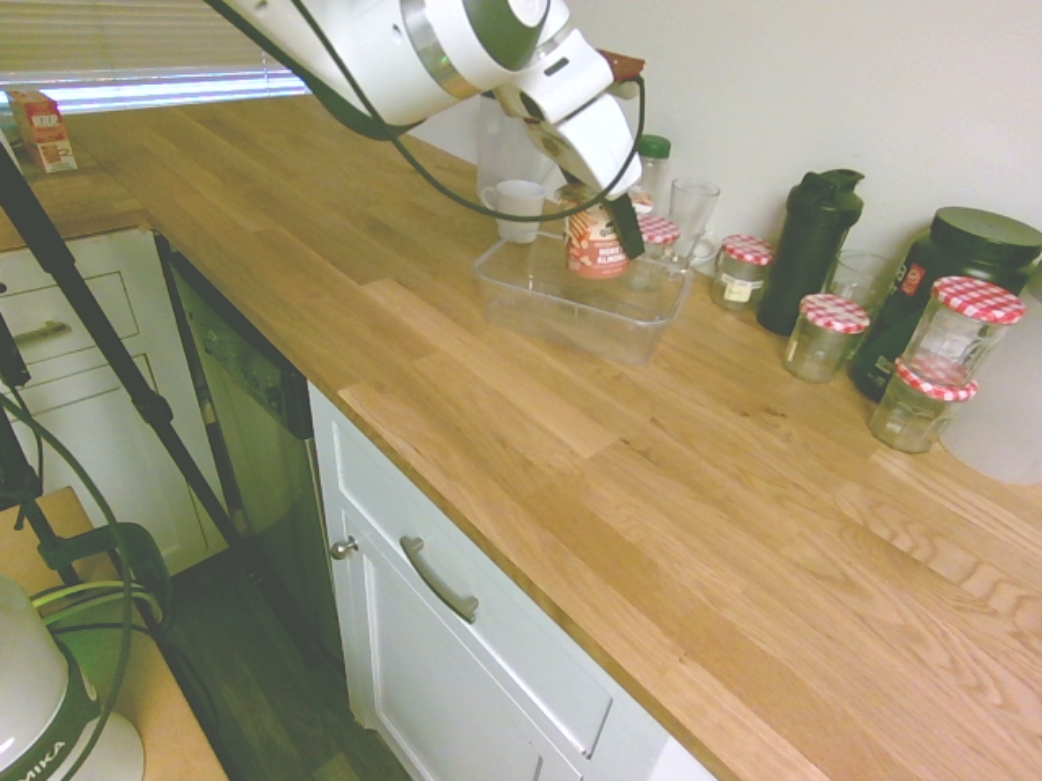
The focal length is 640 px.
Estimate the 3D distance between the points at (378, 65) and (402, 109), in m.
0.04
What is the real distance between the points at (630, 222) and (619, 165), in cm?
9.7
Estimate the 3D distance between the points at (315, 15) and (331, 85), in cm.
4.7
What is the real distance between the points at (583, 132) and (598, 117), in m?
0.02
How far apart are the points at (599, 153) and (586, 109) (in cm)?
3.5
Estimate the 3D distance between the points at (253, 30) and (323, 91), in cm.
6.8
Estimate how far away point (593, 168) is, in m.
0.53
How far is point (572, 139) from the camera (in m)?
0.52
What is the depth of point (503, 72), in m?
0.45
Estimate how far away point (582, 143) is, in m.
0.52
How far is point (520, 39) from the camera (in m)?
0.44
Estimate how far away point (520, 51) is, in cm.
44.2
